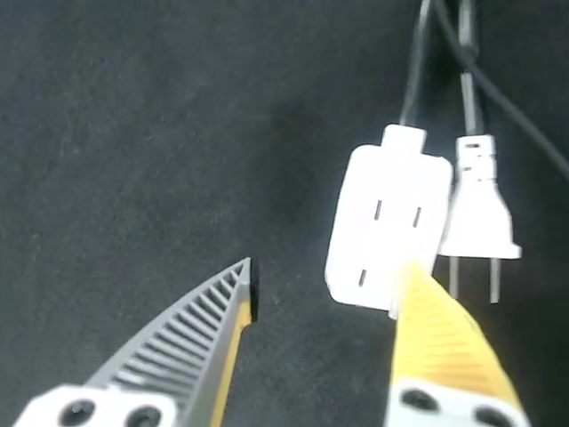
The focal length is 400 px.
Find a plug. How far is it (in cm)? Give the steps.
Pixel: (392, 206)
Endpoints: (365, 306), (415, 128)
Size in pixels = sqrt((415 - 365)^2 + (306 - 128)^2) = 185 px
Actual size ≈ 5.3 cm
Distance from the camera = focal length * actual size / size in pixels = 400 * 5.3 / 185 = 11.5 cm
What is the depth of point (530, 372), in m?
0.14
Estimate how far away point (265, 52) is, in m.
0.14
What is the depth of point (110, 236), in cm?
15.3
